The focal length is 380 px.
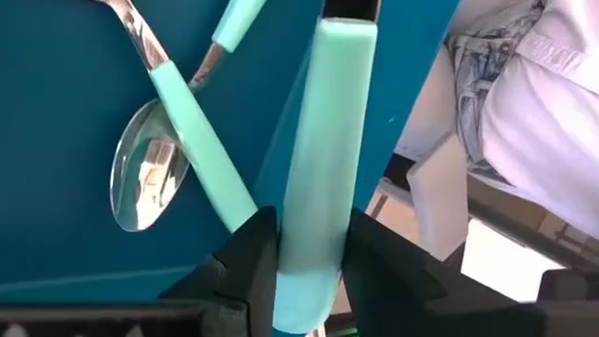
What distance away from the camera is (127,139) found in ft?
0.488

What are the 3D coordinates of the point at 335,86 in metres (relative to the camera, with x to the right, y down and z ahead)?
(0.008, -0.018, 0.084)

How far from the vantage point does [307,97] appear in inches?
3.41

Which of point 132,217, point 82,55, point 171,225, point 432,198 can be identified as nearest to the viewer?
point 82,55

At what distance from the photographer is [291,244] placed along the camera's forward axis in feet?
0.310

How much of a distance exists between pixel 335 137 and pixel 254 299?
40 millimetres

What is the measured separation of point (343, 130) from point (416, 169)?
0.513 metres

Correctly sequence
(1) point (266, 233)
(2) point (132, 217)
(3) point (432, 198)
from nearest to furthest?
(1) point (266, 233), (2) point (132, 217), (3) point (432, 198)

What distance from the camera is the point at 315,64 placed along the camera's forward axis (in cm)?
8.4

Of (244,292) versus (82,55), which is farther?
(82,55)

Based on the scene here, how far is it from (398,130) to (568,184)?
541 mm

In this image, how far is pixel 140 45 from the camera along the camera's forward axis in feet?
0.434

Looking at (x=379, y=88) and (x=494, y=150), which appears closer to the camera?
(x=379, y=88)

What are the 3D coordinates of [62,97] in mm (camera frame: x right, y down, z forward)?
(-89, -27, 135)

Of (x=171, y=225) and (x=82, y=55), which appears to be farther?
(x=171, y=225)

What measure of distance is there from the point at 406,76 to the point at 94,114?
130mm

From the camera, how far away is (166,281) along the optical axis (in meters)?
0.202

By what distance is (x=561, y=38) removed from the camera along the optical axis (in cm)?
53.4

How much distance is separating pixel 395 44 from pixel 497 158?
0.538m

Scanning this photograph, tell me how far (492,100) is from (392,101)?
0.518m

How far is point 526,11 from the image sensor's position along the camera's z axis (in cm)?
58.8

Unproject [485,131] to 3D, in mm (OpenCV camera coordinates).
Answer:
(295, -60, 624)

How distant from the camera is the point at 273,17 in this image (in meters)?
0.180
